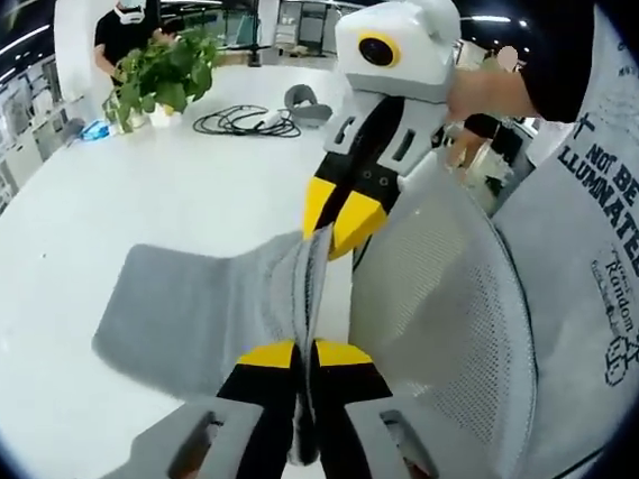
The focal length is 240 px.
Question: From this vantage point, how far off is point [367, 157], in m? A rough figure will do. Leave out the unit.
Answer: 0.16

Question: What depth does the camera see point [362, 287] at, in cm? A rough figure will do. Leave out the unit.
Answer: 32

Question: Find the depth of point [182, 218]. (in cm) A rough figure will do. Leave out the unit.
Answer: 35

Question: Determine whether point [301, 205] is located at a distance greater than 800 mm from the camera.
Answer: Nope

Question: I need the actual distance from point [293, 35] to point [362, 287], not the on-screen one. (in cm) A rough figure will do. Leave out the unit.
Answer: 676

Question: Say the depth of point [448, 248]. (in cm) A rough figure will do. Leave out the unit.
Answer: 23

